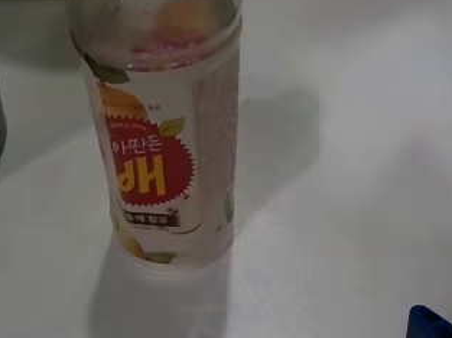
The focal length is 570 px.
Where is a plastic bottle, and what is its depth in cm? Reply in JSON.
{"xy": [155, 49], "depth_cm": 19.9}
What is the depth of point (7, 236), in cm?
32.4
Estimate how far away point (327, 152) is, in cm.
36.3
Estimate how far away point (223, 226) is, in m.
0.296
